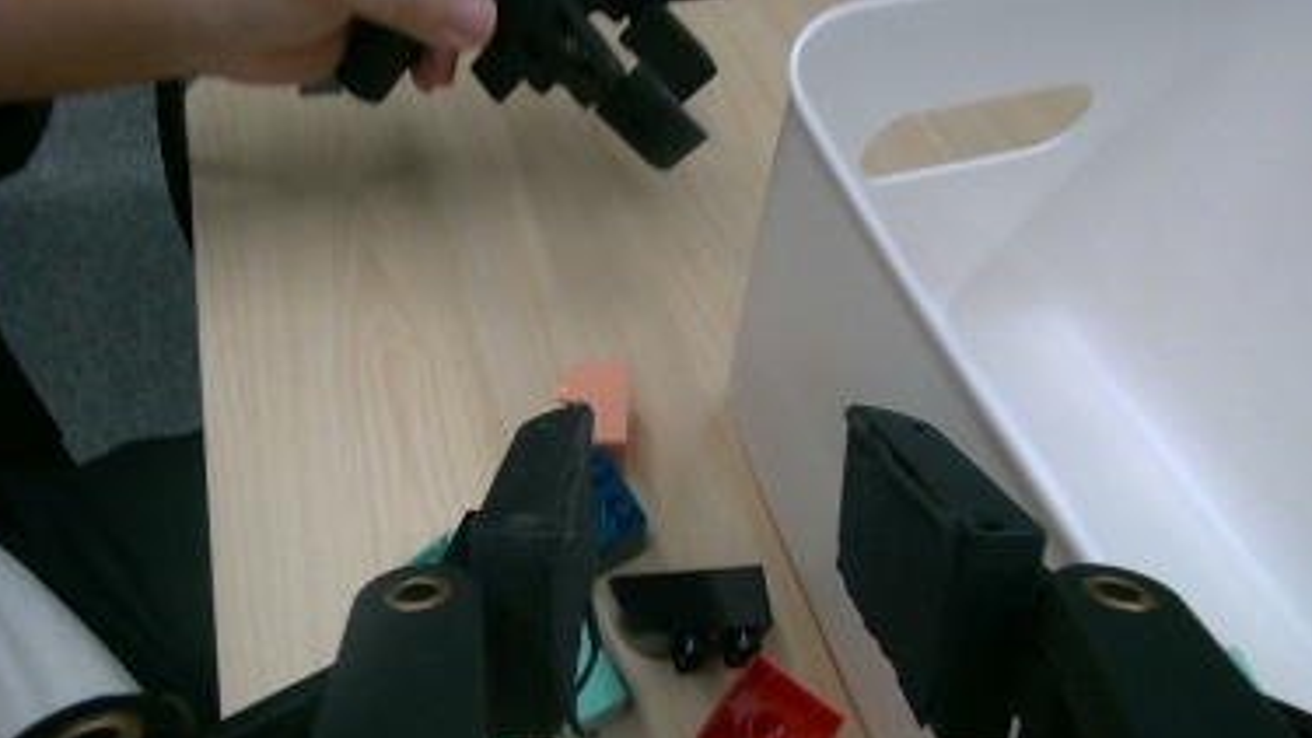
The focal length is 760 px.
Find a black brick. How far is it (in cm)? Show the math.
Pixel: (694, 617)
Edges: (624, 627), (770, 613)
Size in the image = √((770 − 624)² + (627 − 613)²) = 147 px
Real size ≈ 4.4 cm
Distance from the camera = focal length × real size ÷ size in the image = 760 × 4.4 ÷ 147 = 22.7 cm
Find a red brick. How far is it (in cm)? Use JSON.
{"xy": [771, 732], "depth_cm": 22.3}
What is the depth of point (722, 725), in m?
0.222
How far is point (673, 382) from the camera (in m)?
0.303
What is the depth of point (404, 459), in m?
0.278
